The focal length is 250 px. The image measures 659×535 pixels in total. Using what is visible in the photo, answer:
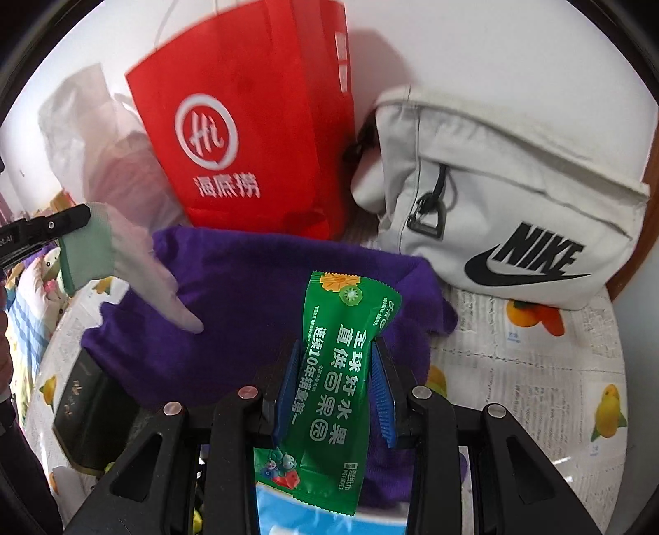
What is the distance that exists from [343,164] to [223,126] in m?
0.128

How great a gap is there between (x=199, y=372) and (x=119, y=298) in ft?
0.717

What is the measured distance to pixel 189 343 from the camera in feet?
0.728

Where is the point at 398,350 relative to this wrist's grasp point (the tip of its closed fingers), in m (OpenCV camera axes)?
(0.046, 0.016, 0.052)

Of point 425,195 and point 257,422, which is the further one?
point 425,195

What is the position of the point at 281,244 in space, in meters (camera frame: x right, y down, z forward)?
(-0.055, -0.037, 0.257)

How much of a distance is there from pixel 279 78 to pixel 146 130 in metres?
0.201

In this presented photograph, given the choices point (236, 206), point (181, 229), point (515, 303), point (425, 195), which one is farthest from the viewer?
point (181, 229)

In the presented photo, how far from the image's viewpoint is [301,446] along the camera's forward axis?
8.8cm

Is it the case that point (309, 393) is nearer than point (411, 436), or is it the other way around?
point (411, 436)

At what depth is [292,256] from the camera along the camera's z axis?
0.259 m

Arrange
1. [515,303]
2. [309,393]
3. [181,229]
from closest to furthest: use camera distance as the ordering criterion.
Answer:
[309,393] < [515,303] < [181,229]

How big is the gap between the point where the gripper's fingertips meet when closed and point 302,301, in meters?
0.119

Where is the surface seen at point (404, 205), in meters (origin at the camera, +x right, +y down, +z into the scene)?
(0.062, -0.066, 0.213)

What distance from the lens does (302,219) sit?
0.821 ft

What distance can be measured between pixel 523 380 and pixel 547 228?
0.136m

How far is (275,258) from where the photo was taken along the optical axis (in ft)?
0.869

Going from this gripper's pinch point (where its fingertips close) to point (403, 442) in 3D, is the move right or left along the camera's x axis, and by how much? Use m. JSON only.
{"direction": "right", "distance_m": 0.020}

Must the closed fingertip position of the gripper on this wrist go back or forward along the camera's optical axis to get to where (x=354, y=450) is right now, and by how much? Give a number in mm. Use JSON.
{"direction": "back", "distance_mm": 38}

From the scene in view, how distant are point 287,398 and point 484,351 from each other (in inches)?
7.56

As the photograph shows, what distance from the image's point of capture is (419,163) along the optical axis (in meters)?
0.187

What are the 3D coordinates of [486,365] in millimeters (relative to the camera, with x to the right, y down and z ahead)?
(135, 77, 188)

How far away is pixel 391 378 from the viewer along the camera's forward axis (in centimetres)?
8.9

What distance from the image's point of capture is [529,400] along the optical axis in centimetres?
15.7

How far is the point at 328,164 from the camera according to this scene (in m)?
0.218

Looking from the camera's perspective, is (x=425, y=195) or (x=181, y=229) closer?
(x=425, y=195)

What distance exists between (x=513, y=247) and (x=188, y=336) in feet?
1.040
